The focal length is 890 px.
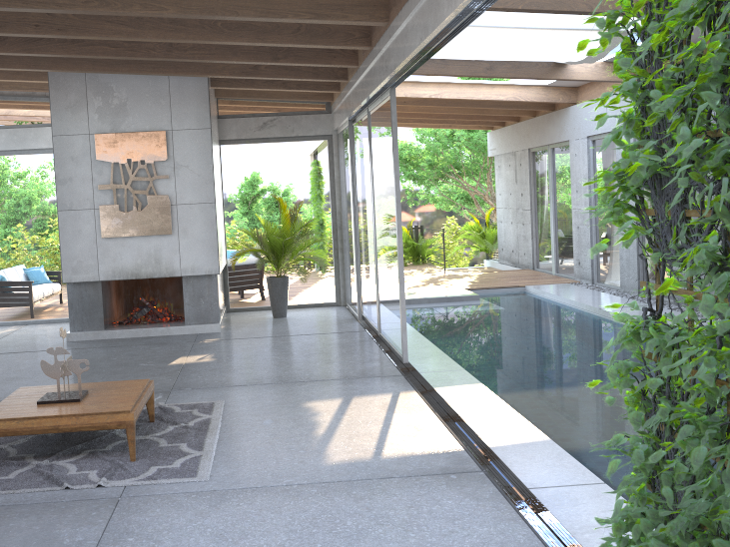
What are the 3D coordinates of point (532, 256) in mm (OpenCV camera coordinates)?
(3412, -360, 18275)

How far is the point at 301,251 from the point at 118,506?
25.8 ft

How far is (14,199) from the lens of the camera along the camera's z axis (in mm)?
13249

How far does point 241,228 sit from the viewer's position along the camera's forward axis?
13691 mm

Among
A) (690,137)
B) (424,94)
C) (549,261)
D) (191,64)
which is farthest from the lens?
(549,261)

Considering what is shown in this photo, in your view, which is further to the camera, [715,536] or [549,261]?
[549,261]

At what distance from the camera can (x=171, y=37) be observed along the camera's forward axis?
331 inches

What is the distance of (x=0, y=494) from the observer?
17.2ft

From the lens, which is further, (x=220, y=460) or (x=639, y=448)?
(x=220, y=460)

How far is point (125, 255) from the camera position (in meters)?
11.4

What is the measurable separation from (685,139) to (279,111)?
11.8m

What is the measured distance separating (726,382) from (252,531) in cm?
284

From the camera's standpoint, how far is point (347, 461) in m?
5.66

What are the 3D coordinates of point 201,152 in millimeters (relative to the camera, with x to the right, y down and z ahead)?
(-2137, -1583, 11429)

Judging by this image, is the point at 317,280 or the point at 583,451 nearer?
the point at 583,451

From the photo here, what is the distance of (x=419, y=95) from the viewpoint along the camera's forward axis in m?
15.1

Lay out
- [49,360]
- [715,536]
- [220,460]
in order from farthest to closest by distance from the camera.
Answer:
1. [49,360]
2. [220,460]
3. [715,536]

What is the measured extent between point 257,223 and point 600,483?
9349mm

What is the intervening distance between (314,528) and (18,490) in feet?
6.54

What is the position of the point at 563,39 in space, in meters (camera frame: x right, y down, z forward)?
(2.41, -2.84, 10.83)

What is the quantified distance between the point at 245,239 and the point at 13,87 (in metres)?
4.06

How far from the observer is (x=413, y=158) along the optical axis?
22.9 metres

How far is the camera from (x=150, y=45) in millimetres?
9520
